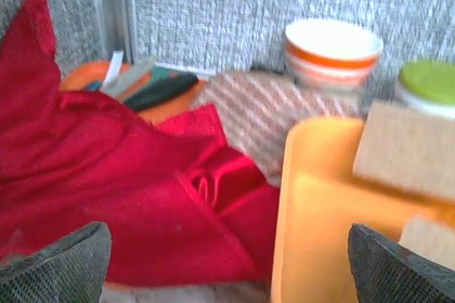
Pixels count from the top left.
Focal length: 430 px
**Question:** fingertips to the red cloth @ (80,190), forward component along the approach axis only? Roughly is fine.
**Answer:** 14 cm.

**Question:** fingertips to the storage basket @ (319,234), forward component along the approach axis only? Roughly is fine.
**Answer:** 12 cm.

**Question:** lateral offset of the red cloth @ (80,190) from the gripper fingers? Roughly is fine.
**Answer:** Left: 12 cm.

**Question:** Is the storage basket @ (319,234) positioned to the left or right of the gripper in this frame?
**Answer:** Right.

